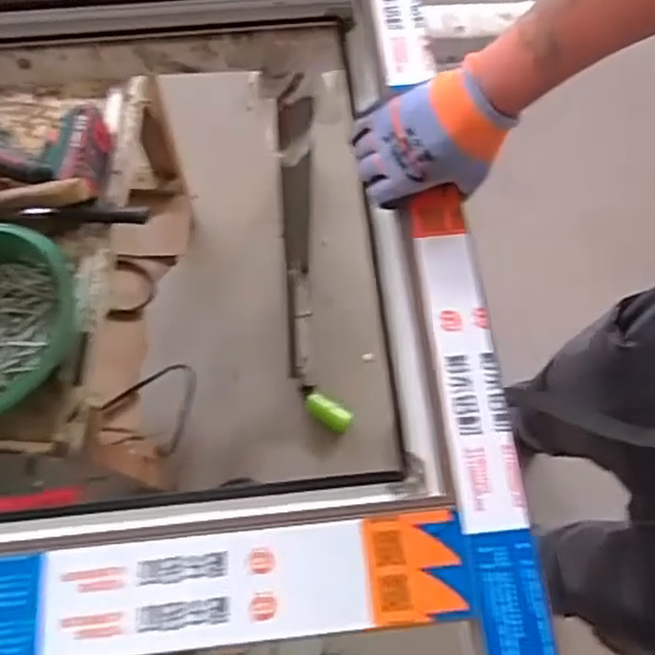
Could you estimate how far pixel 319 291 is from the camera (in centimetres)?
144.6

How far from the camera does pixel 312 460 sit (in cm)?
139.9

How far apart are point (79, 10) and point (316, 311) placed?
2.812 ft

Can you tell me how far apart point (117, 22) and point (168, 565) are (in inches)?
20.88

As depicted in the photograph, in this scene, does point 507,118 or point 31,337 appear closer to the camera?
point 507,118

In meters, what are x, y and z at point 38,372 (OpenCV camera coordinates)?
(-0.341, 0.047, 0.818)

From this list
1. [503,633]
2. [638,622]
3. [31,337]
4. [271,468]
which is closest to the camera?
[503,633]

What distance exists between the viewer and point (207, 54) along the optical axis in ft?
2.315

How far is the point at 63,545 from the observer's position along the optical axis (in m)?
0.510

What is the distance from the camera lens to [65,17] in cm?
67.6

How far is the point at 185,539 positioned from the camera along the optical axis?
0.514 m

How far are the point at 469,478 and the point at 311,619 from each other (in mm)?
143

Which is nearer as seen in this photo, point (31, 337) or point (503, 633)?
point (503, 633)

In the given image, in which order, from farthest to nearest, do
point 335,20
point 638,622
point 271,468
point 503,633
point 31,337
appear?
point 271,468, point 31,337, point 335,20, point 638,622, point 503,633

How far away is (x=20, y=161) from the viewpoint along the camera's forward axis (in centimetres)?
85.8

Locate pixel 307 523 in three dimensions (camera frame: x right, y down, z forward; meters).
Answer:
(-0.016, 0.132, 0.517)

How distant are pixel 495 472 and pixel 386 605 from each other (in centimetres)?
11.8

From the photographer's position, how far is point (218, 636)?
49.6cm

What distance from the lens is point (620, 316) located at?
630 millimetres

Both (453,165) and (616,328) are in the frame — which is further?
(616,328)

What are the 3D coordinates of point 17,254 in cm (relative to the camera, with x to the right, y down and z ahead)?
(-39.1, -9.5, 84.6)

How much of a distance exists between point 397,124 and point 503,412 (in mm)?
237

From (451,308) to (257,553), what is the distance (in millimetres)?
231
